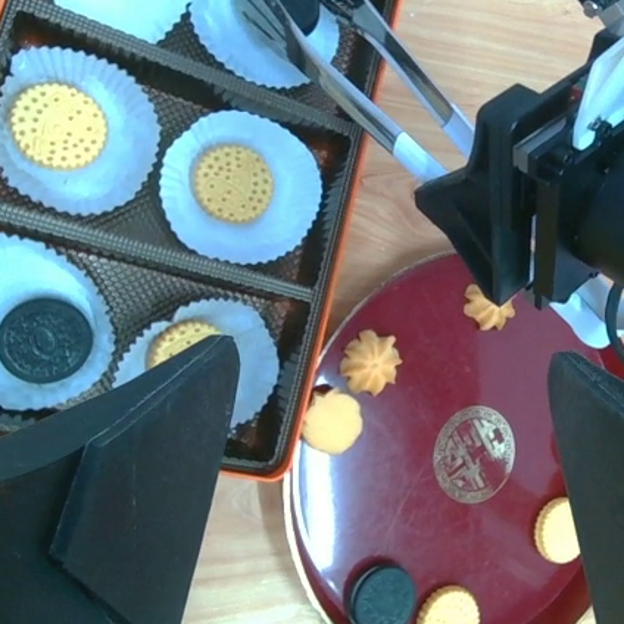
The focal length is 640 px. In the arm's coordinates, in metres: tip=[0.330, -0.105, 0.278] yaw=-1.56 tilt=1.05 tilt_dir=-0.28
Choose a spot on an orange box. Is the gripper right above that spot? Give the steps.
Orange box: at (153, 277)
Going straight down, the gripper lands at: (202, 348)
Offset right in the picture ≈ -0.032 m
Offset up in the picture ≈ 0.040 m
Picture right, in the arm's axes = (cos(yaw), sin(yaw)) = (cos(-1.56), sin(-1.56)) = (0.011, -1.000)
Picture up, in the arm's axes = (-sin(yaw), cos(yaw)) = (1.000, 0.011)
Move = offset right * picture right + offset up * picture up = -0.032 * (0.011, -1.000) + 0.040 * (1.000, 0.011) = (0.040, 0.032) m
Goal = tip + move = (0.330, -0.105) + (0.040, 0.032) = (0.370, -0.073) m
Length of the move = sqrt(0.040^2 + 0.032^2) = 0.051 m
Lined up (within 0.02 m)? 0.051 >= 0.02, so no
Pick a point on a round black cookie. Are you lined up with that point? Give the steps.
Round black cookie: at (44, 336)
Going straight down, the gripper lands at: (202, 348)
Offset right in the picture ≈ -0.085 m
Offset up in the picture ≈ 0.005 m
Picture right, in the arm's axes = (cos(yaw), sin(yaw)) = (cos(-1.56), sin(-1.56)) = (0.011, -1.000)
Picture up, in the arm's axes = (-sin(yaw), cos(yaw)) = (1.000, 0.011)
Move = offset right * picture right + offset up * picture up = -0.085 * (0.011, -1.000) + 0.005 * (1.000, 0.011) = (0.004, 0.085) m
Goal = tip + move = (0.330, -0.105) + (0.004, 0.085) = (0.334, -0.020) m
Length of the move = sqrt(0.004^2 + 0.085^2) = 0.085 m
Lined up (within 0.02 m)? 0.085 >= 0.02, so no
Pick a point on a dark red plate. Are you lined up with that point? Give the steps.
Dark red plate: at (426, 499)
Going straight down, the gripper lands at: (202, 348)
Offset right in the picture ≈ 0.158 m
Offset up in the picture ≈ -0.103 m
Picture right, in the arm's axes = (cos(yaw), sin(yaw)) = (cos(-1.56), sin(-1.56)) = (0.011, -1.000)
Picture up, in the arm's axes = (-sin(yaw), cos(yaw)) = (1.000, 0.011)
Move = offset right * picture right + offset up * picture up = 0.158 * (0.011, -1.000) + (-0.103) * (1.000, 0.011) = (-0.101, -0.159) m
Goal = tip + move = (0.330, -0.105) + (-0.101, -0.159) = (0.229, -0.264) m
Length of the move = sqrt((-0.101)^2 + (-0.159)^2) = 0.188 m
Lined up (within 0.02 m)? 0.188 >= 0.02, so no
